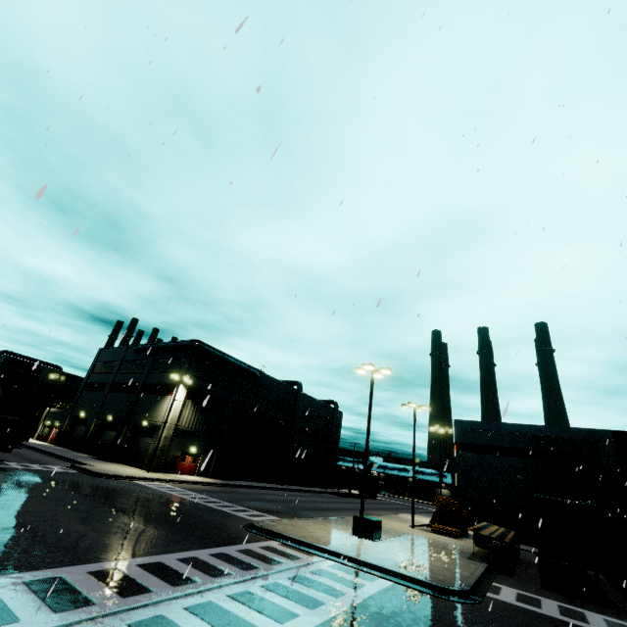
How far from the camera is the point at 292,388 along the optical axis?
5447cm

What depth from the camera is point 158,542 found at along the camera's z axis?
38.2 feet

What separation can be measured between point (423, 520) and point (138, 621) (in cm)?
3495

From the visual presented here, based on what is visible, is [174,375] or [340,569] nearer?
[340,569]

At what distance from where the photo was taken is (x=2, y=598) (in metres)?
6.39

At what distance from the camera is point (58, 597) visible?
6.80 metres

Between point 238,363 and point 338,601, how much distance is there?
35008 millimetres

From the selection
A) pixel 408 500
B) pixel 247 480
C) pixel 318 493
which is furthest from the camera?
pixel 408 500

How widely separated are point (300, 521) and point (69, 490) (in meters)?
13.5

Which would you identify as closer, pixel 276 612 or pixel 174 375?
pixel 276 612

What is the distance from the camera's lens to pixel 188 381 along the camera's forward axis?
36688mm

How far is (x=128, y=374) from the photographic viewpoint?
43656mm

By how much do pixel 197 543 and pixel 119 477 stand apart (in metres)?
18.0

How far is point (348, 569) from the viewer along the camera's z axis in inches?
492

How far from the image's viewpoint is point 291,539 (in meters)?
14.9

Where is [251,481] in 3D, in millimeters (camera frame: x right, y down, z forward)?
(-8756, 23648, 44125)

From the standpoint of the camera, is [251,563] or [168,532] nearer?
[251,563]

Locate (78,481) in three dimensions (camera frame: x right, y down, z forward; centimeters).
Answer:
(-1593, 1141, 2128)

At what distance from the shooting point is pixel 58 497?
1580cm

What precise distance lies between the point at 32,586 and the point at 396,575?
38.2 ft

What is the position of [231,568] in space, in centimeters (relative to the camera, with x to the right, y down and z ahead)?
(-269, 840, 1032)

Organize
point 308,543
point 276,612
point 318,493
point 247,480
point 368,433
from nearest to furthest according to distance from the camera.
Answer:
point 276,612, point 308,543, point 368,433, point 247,480, point 318,493

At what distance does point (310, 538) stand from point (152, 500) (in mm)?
10602
